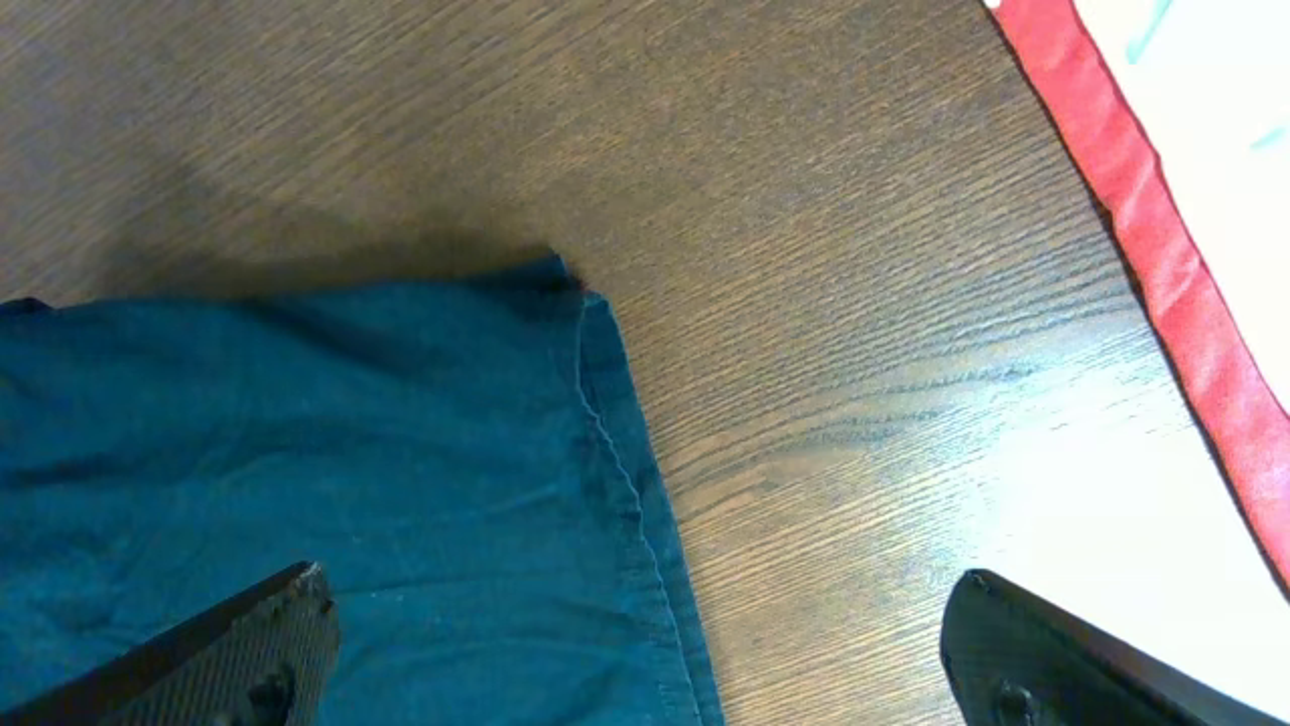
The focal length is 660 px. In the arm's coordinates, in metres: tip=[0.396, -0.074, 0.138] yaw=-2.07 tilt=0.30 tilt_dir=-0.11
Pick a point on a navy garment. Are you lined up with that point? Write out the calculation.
Navy garment: pixel (383, 430)
Spot straight below the gripper: (689, 396)
Error right in the picture: about -0.120 m
Error up in the picture: about -0.018 m
Picture right, in the arm's axes = (cos(yaw), sin(yaw)) = (cos(-2.07), sin(-2.07)) = (-0.479, -0.878)
Picture up, in the arm's axes = (-sin(yaw), cos(yaw)) = (0.878, -0.479)
Move = error right * picture right + error up * picture up = -0.120 * (-0.479, -0.878) + (-0.018) * (0.878, -0.479) = (0.042, 0.114) m
Target = tip + move = (0.396, -0.074) + (0.042, 0.114) = (0.438, 0.040) m
Distance to move = sqrt(0.042^2 + 0.114^2) = 0.121 m
Lined up (within 0.02 m)? 0.121 >= 0.02, so no
